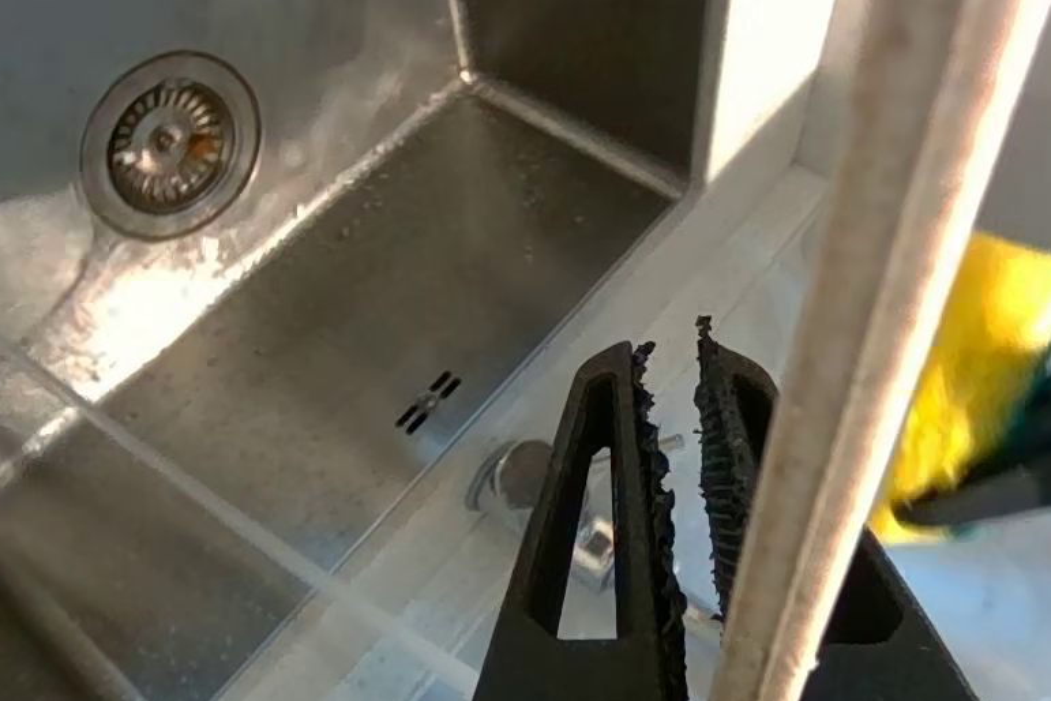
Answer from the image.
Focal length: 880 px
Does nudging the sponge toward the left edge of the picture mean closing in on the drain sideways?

Yes.

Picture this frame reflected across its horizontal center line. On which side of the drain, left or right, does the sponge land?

Right.

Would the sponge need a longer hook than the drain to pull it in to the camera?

No.

